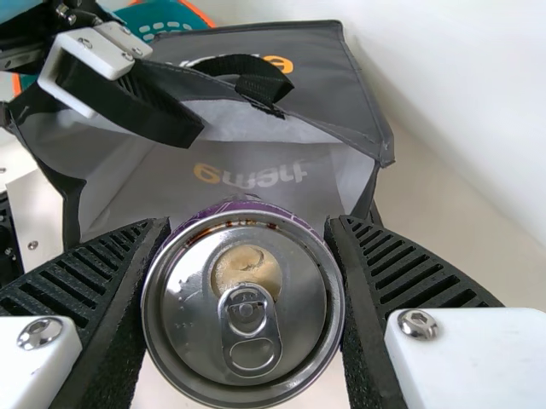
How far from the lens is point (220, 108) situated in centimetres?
24.5

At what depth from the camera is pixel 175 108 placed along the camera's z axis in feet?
0.756

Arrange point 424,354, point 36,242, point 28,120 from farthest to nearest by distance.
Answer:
point 36,242 > point 28,120 > point 424,354

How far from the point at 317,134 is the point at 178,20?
24.77 inches

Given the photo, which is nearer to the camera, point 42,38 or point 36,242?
point 42,38

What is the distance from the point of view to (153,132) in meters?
0.222

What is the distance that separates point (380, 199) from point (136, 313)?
0.433m

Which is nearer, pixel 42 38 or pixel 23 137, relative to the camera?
pixel 42 38

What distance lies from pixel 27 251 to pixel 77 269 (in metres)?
0.514

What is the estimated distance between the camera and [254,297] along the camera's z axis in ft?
0.286

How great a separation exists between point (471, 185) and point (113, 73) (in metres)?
0.466

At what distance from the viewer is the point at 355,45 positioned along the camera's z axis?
0.523 metres

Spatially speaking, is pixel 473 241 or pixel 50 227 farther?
pixel 50 227

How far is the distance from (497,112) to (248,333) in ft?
1.352

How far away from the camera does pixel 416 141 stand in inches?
20.36

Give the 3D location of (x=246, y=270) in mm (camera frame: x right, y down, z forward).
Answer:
(-7, 18, 91)

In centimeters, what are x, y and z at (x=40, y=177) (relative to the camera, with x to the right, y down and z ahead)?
(-39.3, -4.5, 55.9)

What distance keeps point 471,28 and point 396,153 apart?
0.640ft

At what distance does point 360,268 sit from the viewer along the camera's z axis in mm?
89

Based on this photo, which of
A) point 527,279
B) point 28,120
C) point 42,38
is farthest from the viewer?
point 527,279

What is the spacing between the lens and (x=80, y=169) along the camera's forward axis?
258mm

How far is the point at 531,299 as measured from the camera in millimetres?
390

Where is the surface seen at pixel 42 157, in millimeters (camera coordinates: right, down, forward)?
(-162, -33, 233)
